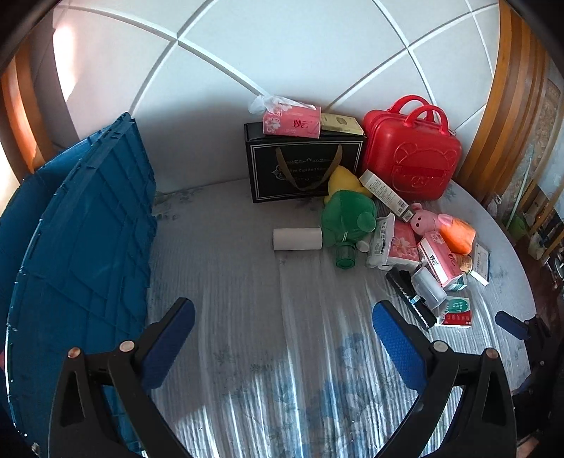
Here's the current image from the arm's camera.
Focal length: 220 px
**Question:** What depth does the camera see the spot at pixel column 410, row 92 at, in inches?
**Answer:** approximately 18.4 inches

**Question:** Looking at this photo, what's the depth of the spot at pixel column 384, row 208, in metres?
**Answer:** approximately 0.452 metres

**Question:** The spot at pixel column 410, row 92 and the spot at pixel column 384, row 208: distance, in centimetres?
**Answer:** approximately 42.0 centimetres

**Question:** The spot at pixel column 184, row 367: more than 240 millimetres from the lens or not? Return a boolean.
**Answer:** true

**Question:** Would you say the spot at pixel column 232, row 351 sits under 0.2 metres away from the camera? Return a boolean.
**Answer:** false

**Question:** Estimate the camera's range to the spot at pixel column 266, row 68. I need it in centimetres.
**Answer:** approximately 39.6 centimetres

